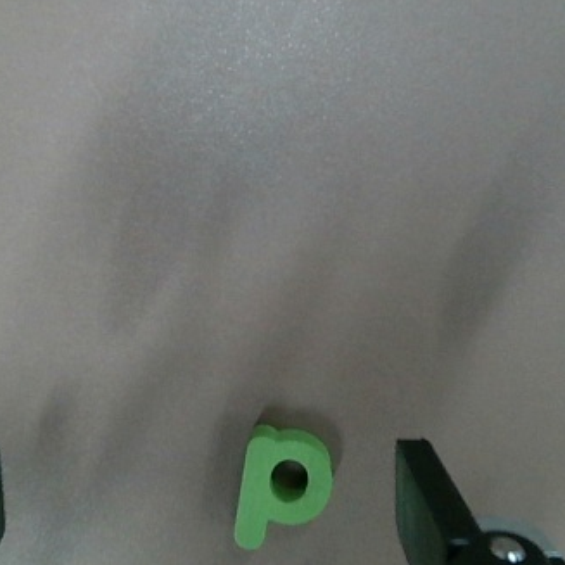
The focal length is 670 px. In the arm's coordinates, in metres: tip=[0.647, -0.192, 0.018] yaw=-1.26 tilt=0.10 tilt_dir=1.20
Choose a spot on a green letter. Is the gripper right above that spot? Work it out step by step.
Green letter: at (287, 463)
Going straight down, the gripper lands at: (209, 419)
Gap right in the picture ≈ 0.021 m
Gap up in the picture ≈ -0.013 m
Picture right, in the arm's axes = (cos(yaw), sin(yaw)) = (cos(-1.26), sin(-1.26)) = (0.306, -0.952)
Picture up, in the arm's axes = (-sin(yaw), cos(yaw)) = (0.952, 0.306)
Move = gap right * picture right + gap up * picture up = 0.021 * (0.306, -0.952) + (-0.013) * (0.952, 0.306) = (-0.006, -0.024) m
Goal = tip + move = (0.647, -0.192) + (-0.006, -0.024) = (0.641, -0.216) m
Length of the move = sqrt((-0.006)^2 + (-0.024)^2) = 0.025 m
Lined up (within 0.02 m)? 0.025 >= 0.02, so no
